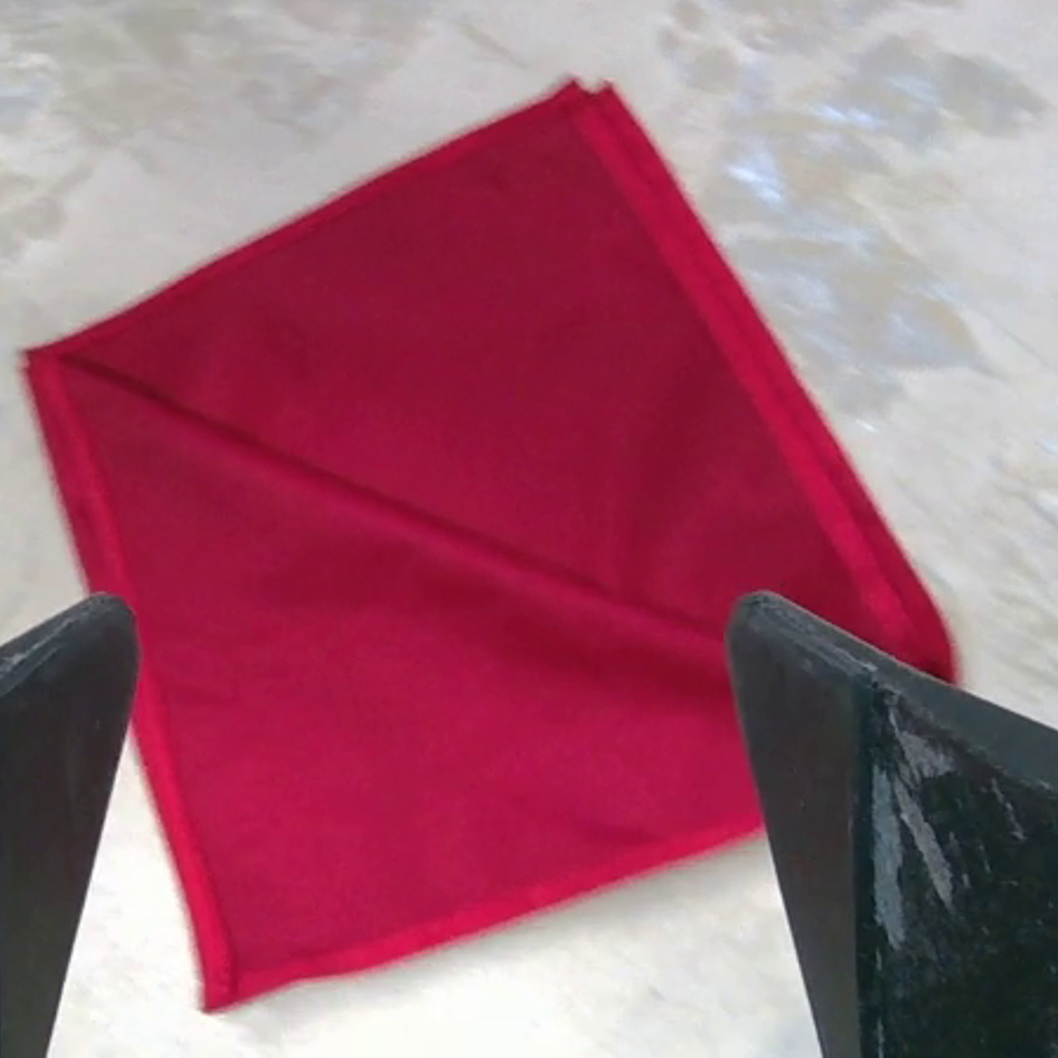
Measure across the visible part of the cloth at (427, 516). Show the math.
True size: about 24.6 cm
Opposite edges: (285, 226), (607, 882)
Apparent size = sqrt((607 - 285)^2 + (882 - 226)^2) = 731 px
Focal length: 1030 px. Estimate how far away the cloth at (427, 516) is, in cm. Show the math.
Distance = focal length * true size / apparent size = 1030 * 24.6 / 731 = 34.7 cm
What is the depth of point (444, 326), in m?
0.346
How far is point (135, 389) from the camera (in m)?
0.367
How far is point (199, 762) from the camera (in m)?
0.327
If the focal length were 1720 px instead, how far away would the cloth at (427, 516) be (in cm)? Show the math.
Distance = focal length * true size / apparent size = 1720 * 24.6 / 731 = 57.9 cm
